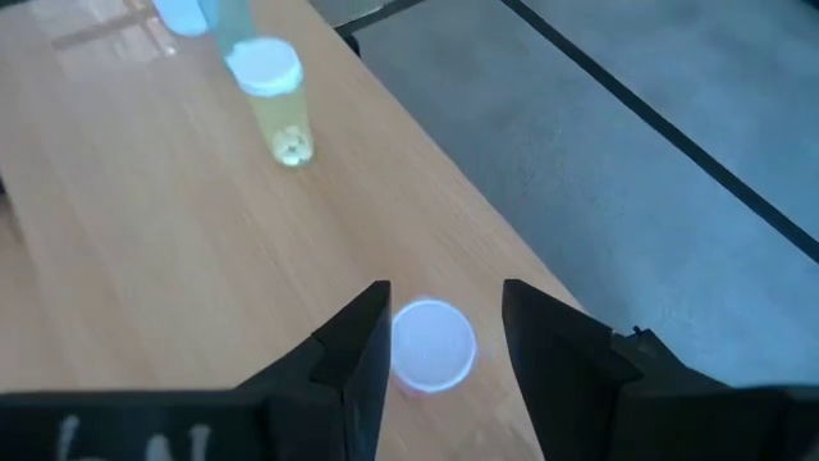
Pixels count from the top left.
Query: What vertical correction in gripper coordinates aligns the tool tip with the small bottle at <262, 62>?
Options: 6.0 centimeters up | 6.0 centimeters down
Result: 6.0 centimeters up
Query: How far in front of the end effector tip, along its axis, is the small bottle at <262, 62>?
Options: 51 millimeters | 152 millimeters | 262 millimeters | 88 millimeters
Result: 88 millimeters
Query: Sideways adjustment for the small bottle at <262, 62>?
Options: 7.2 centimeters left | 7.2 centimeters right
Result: 7.2 centimeters left
